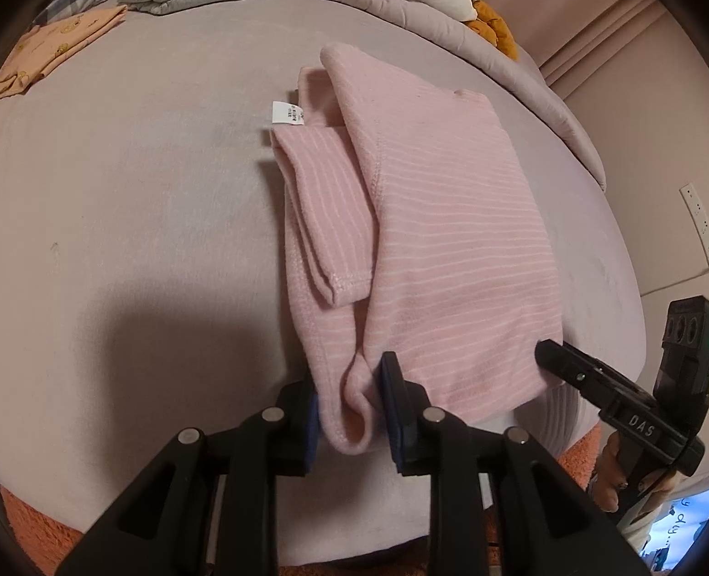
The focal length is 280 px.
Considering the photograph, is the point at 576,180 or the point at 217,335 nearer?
the point at 217,335

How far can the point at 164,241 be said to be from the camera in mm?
104

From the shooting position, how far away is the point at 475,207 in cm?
14.7

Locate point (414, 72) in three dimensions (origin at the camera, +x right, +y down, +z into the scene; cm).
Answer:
(8.0, -28.4, 28.4)

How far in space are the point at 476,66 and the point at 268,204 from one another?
0.67 metres

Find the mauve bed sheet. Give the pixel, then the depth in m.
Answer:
(124, 199), 0.100 m

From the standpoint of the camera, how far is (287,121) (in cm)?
15.5

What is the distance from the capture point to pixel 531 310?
0.15m

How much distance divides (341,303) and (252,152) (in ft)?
0.34

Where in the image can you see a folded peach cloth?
[52, 48]

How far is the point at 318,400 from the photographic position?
0.10 meters

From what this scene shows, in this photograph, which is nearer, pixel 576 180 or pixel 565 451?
pixel 565 451

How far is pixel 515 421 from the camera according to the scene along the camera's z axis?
152mm

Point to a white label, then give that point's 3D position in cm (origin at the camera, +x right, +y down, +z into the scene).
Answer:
[288,114], at (-4.4, -11.6, 15.8)

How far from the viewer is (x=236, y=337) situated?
4.12 inches

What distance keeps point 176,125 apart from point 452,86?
382mm

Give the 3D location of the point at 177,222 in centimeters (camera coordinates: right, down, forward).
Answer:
(-8.2, -3.1, 11.0)

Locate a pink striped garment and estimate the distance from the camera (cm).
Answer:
(443,230), 13.2 cm

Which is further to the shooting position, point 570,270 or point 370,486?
point 570,270

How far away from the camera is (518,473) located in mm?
49

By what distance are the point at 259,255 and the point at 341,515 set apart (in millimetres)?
124
